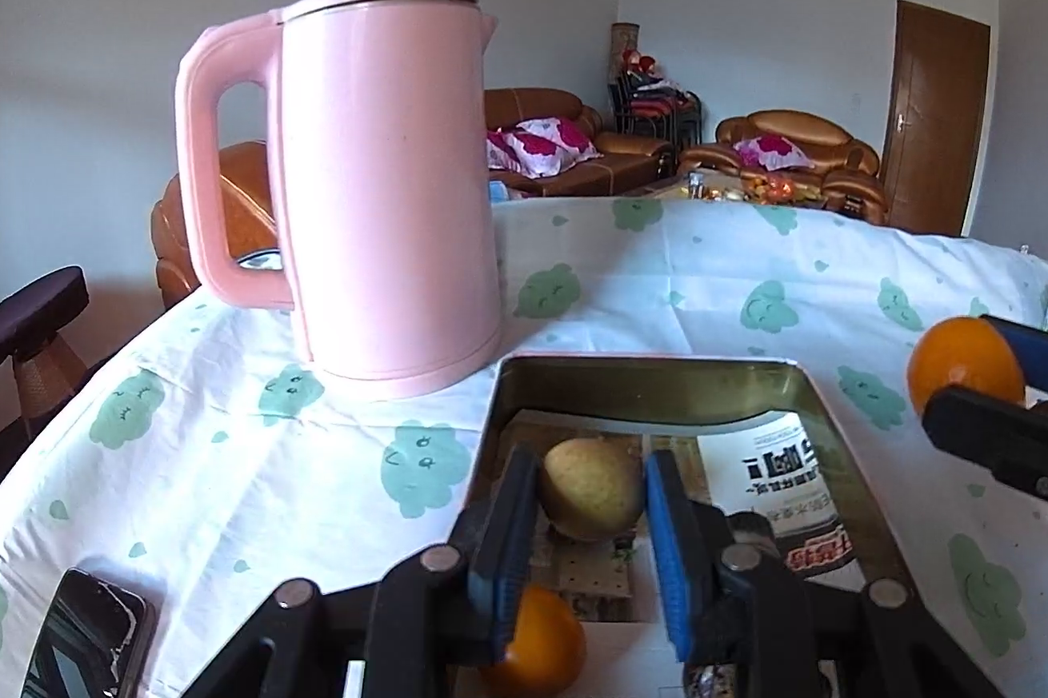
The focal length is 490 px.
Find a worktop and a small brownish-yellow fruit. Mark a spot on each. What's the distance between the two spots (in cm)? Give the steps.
Worktop: at (204, 435), depth ≈ 21.9 cm
Small brownish-yellow fruit: at (591, 489), depth ≈ 11.0 cm
Difference in the image plane ≈ 23.0 cm
Depth difference = 21.9 − 11.0 = 10.9 cm
Straight-line distance = √(difference in the image plane² + depth difference²) = √(23.0² + 10.9²) = 25.5 cm
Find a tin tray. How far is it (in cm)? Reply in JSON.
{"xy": [652, 372], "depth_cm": 23.7}
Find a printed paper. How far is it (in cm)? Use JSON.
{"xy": [774, 476], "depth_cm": 21.9}
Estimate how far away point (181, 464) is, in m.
0.20
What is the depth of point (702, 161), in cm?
330.3
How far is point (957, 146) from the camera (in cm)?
306.6
